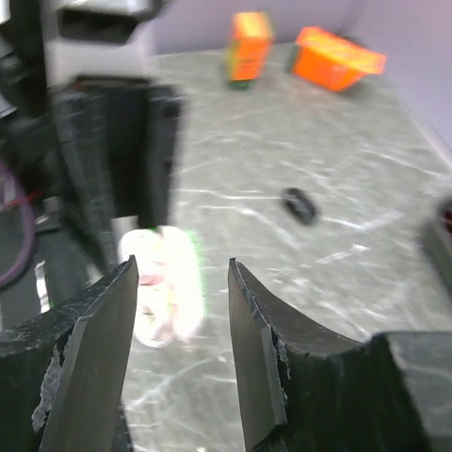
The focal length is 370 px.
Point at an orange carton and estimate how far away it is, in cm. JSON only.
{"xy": [330, 61], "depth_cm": 73.8}
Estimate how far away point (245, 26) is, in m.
0.651
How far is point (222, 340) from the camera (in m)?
0.494
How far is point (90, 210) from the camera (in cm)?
21.0
